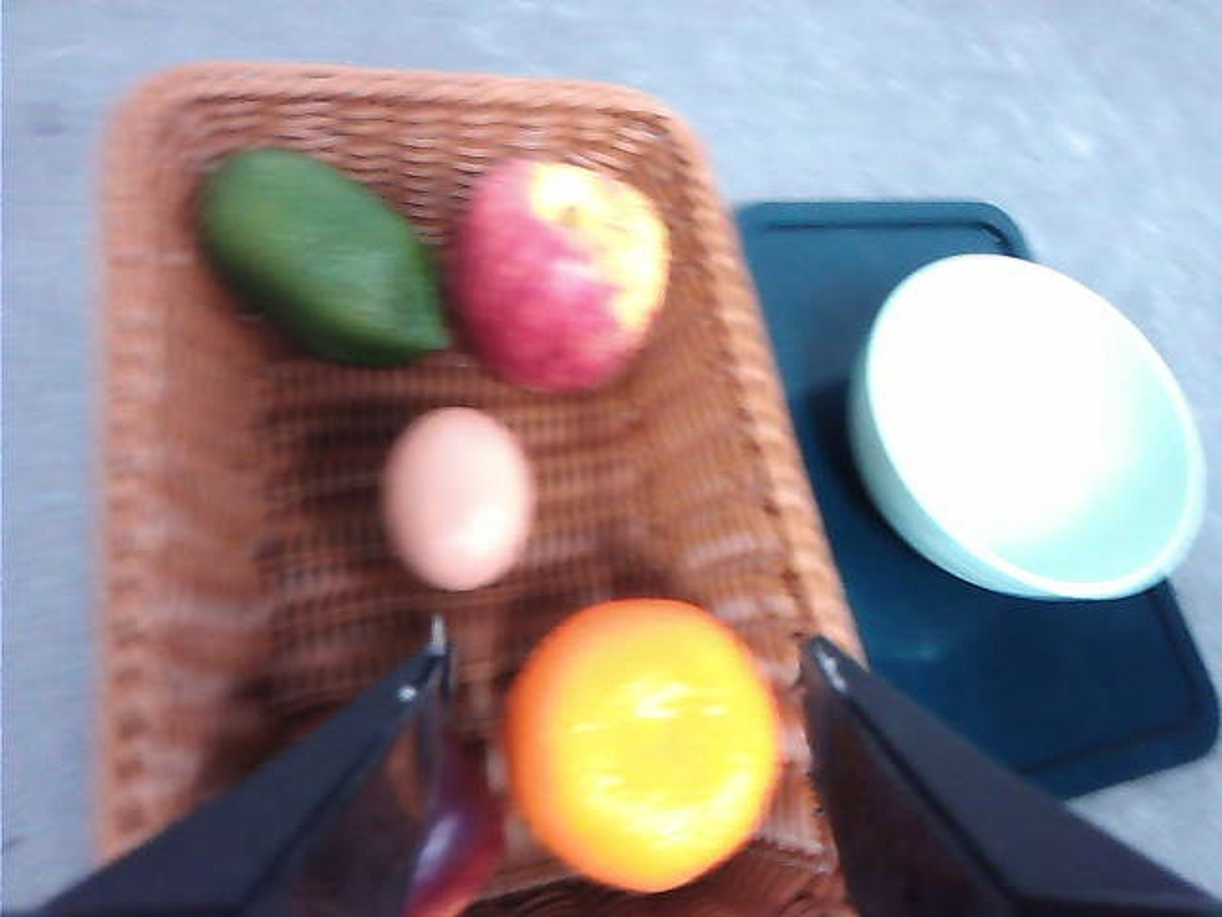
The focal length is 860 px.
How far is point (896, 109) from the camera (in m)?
0.461
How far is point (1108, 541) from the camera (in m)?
0.329
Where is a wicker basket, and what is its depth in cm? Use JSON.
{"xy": [172, 631], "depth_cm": 21.8}
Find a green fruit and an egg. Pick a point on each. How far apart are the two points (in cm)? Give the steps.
Green fruit: pixel (321, 256), depth ~ 26.5 cm
Egg: pixel (457, 495), depth ~ 26.0 cm
Offset in the image plane ~ 8.4 cm
Depth offset = 26.5 - 26.0 = 0.5 cm
Distance = sqrt(offset in the image plane**2 + depth offset**2) = sqrt(8.4**2 + 0.5**2) = 8.4 cm
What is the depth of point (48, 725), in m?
0.252
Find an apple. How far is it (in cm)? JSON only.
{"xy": [562, 270], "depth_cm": 26.6}
